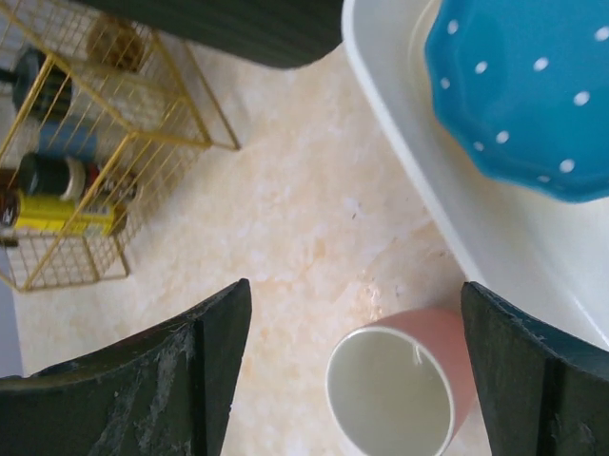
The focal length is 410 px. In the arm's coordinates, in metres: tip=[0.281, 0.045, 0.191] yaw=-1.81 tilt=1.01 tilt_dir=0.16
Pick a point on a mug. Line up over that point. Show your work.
Mug: at (401, 387)
Where the gripper would land: (484, 264)
Error right in the image ≈ -0.048 m
Error up in the image ≈ -0.087 m
Image right, in the arm's axes = (cos(yaw), sin(yaw)) = (cos(-1.81), sin(-1.81)) = (-0.237, -0.972)
Image up, in the arm's axes = (-sin(yaw), cos(yaw)) = (0.972, -0.237)
Move = error right × image right + error up × image up = -0.048 × (-0.237, -0.972) + (-0.087) × (0.972, -0.237) = (-0.073, 0.067) m
Target = tip + move = (0.281, 0.045) + (-0.073, 0.067) = (0.208, 0.112) m
Distance to move = √((-0.073)² + 0.067²) = 0.099 m
Already lined up (within 0.02 m)? 0.099 ≥ 0.02, so no
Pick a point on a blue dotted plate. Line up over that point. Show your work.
Blue dotted plate: at (599, 95)
Where the gripper would land: (484, 264)
Error right in the image ≈ 0.076 m
Error up in the image ≈ 0.101 m
Image right, in the arm's axes = (cos(yaw), sin(yaw)) = (cos(-1.81), sin(-1.81)) = (-0.237, -0.972)
Image up, in the arm's axes = (-sin(yaw), cos(yaw)) = (0.972, -0.237)
Move = error right × image right + error up × image up = 0.076 × (-0.237, -0.972) + 0.101 × (0.972, -0.237) = (0.080, -0.098) m
Target = tip + move = (0.281, 0.045) + (0.080, -0.098) = (0.361, -0.053) m
Distance to move = √(0.080² + (-0.098)²) = 0.127 m
Already lined up (within 0.02 m)? 0.127 ≥ 0.02, so no
